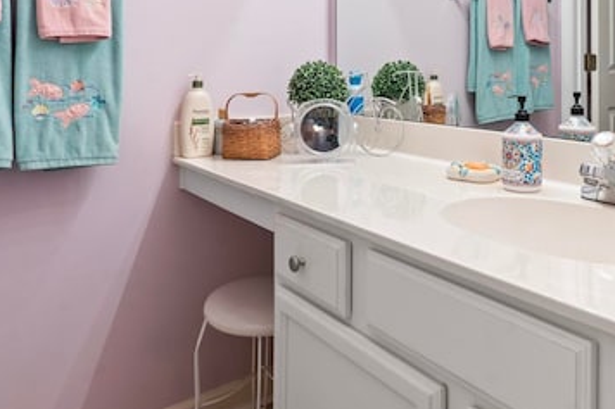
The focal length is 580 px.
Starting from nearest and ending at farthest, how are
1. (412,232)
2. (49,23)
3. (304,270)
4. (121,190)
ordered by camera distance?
1. (412,232)
2. (304,270)
3. (49,23)
4. (121,190)

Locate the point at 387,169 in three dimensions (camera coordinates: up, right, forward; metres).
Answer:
(0.09, 0.21, 1.47)

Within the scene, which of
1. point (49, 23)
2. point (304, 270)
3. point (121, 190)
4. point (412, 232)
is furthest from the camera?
point (121, 190)

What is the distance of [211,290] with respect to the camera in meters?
1.82

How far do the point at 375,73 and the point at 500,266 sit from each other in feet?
3.80

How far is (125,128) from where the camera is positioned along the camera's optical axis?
1.60m

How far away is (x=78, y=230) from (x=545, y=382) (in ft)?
4.20

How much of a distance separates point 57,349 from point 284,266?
770 millimetres

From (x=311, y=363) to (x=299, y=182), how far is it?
39 cm

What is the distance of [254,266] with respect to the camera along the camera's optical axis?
190 centimetres

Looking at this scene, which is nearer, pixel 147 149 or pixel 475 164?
pixel 475 164

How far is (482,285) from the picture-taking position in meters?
0.74

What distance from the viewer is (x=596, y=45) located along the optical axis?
1178 millimetres

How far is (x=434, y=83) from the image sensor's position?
1.61 meters

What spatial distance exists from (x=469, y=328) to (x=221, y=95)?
1.18 m

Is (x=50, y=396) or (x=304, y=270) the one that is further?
(x=50, y=396)

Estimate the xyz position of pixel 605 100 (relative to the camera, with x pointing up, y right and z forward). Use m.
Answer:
(0.22, 0.63, 1.17)

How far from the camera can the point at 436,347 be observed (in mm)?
825

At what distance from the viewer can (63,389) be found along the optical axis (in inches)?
65.1

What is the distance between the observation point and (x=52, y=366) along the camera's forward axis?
163 centimetres

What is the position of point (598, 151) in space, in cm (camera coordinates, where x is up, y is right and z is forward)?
(10, 56, 106)

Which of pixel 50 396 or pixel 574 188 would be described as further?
pixel 50 396

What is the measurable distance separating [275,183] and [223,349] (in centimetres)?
77
